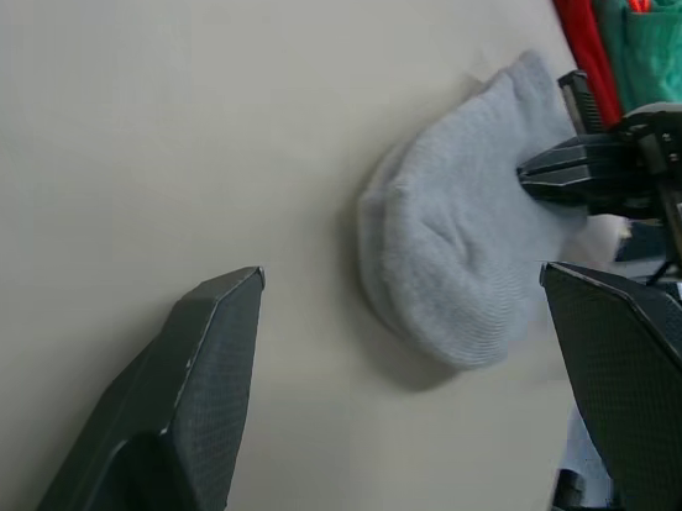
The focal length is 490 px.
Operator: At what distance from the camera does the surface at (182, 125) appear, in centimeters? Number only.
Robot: 10.2
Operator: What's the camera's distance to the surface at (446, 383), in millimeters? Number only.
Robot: 154
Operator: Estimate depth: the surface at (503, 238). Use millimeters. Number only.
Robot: 166
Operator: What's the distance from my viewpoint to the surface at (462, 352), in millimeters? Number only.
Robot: 131
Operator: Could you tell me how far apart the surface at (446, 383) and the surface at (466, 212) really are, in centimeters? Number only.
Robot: 5.4
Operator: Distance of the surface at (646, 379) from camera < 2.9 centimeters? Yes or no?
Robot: no
